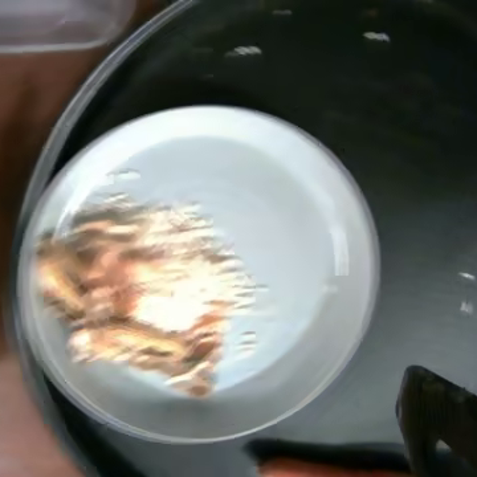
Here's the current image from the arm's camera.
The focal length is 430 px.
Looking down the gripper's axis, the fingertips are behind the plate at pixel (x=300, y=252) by 15 cm.
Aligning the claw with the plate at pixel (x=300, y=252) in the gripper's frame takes 6 cm right and 5 cm down.
